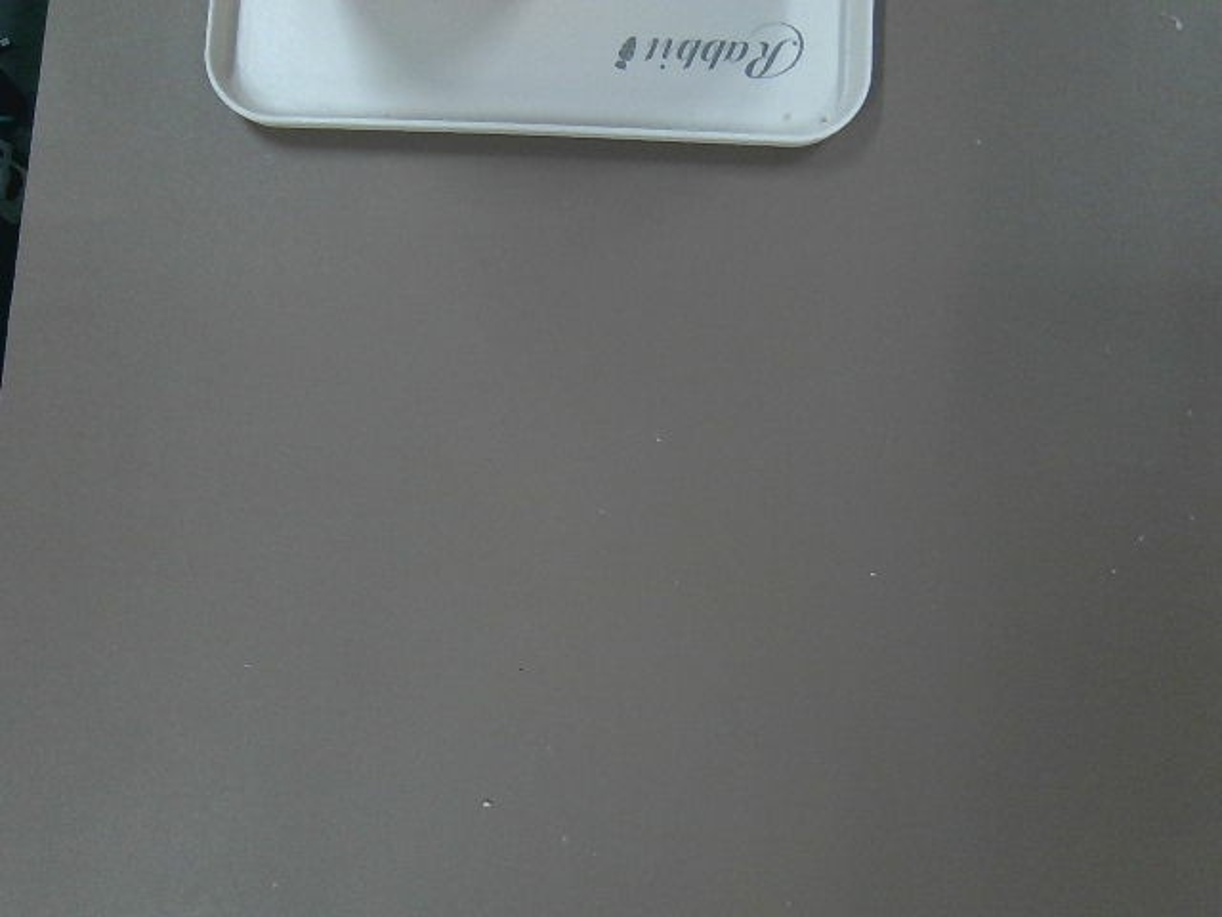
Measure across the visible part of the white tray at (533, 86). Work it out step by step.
Real span: about 30.6 cm
Edges: (207, 73), (871, 73)
Apparent span = 871 - 207 = 664 px
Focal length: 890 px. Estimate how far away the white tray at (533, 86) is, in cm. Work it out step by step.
Distance from the camera = focal length * real span / apparent span = 890 * 30.6 / 664 = 41.0 cm
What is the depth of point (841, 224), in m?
0.404
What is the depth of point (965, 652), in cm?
39.2
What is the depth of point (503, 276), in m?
0.406
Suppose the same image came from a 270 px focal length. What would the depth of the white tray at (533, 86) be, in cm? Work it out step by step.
Distance from the camera = focal length * real span / apparent span = 270 * 30.6 / 664 = 12.4 cm
